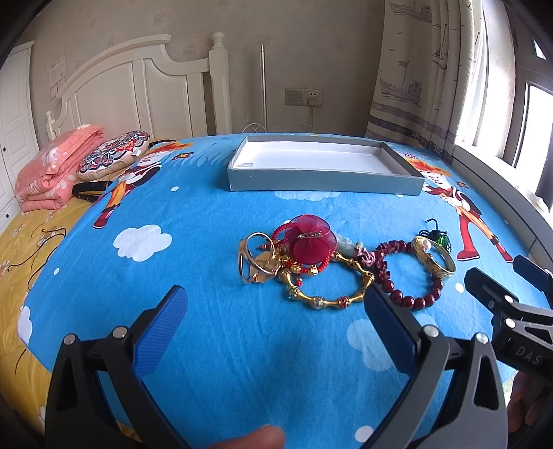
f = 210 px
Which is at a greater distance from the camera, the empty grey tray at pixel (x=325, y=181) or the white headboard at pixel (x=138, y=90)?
The white headboard.
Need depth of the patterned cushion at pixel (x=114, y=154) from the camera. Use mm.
602 mm.
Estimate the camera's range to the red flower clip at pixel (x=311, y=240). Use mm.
169 mm.
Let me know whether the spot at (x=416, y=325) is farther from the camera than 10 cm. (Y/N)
N.
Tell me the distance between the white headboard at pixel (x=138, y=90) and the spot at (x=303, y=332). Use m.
1.256 m.
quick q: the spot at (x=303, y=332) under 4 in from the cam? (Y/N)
N.
